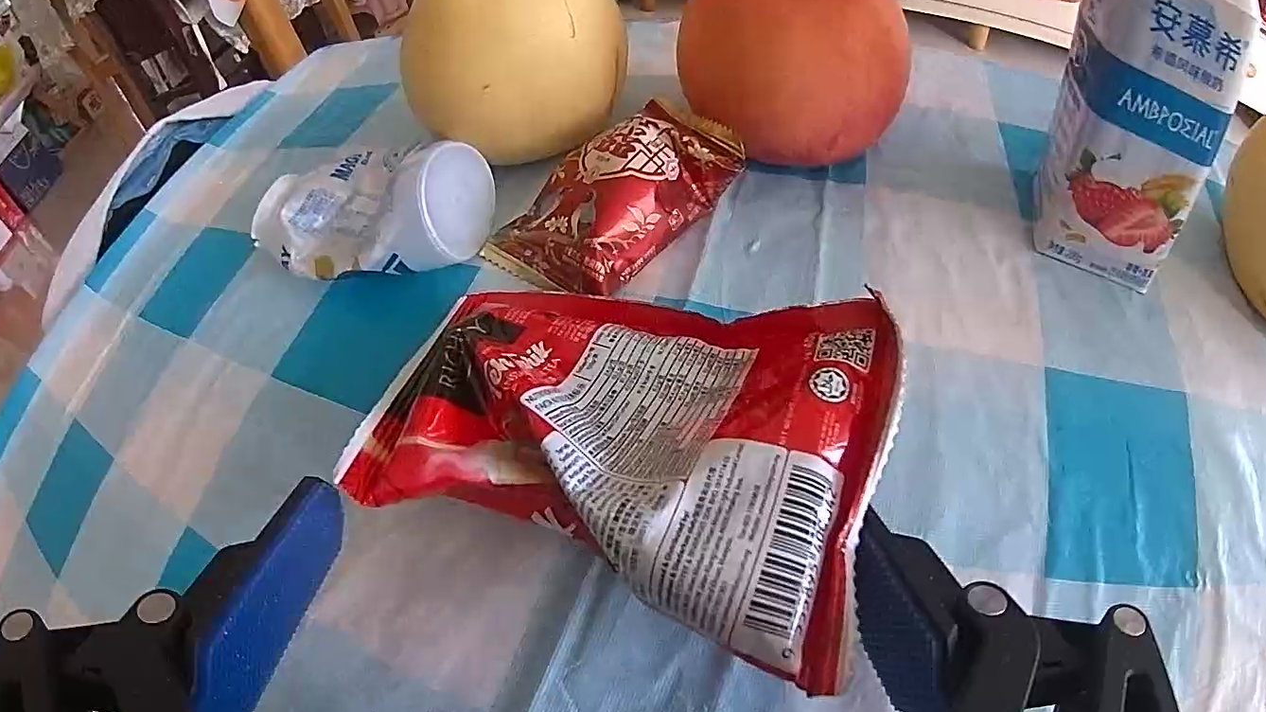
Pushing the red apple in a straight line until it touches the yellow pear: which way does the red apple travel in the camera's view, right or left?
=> left
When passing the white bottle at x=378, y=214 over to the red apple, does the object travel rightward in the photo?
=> yes
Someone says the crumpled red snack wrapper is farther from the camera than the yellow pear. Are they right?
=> no
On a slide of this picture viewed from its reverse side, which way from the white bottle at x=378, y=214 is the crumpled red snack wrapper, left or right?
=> left
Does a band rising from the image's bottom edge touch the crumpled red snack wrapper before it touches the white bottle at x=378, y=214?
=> yes
